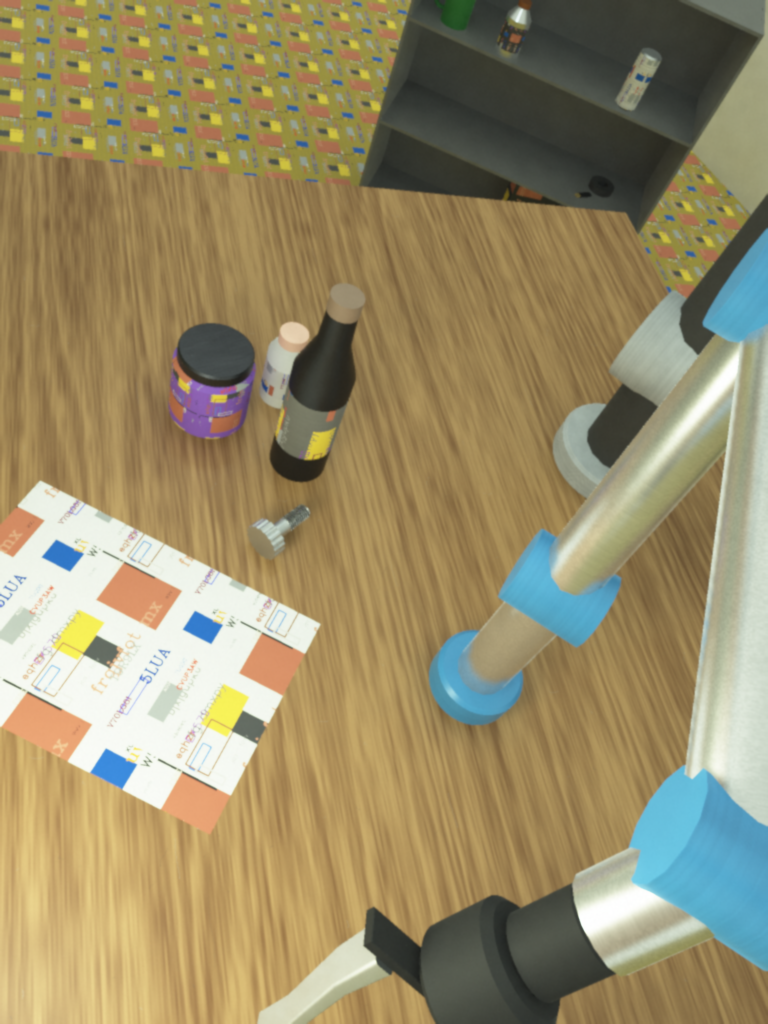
Q1. In terms of distance from the camera, does the spot at pixel 638,221 exceed the bottle at 281,362? Answer yes or no.
A1. Yes

Q2. Which is the more faraway one, the spot at pixel 229,402 or the spot at pixel 190,749?
A2. The spot at pixel 229,402

Q3. Check whether the bolt at 273,534 lies at a greater depth than the spot at pixel 310,125. Answer yes or no.
A3. No

Q4. Can you tell if the jar at 211,380 is more than 1000 millimeters away from the camera? Answer yes or no.
A4. No

Q5. is the camera less than 680 millimeters away from the spot at pixel 741,898
Answer yes or no.
A5. Yes

Q6. What is the distance between the camera and the spot at pixel 228,641?
A6. 748 millimeters

Q7. In this picture, how far from the camera is the spot at pixel 342,532?
A7. 846 millimeters

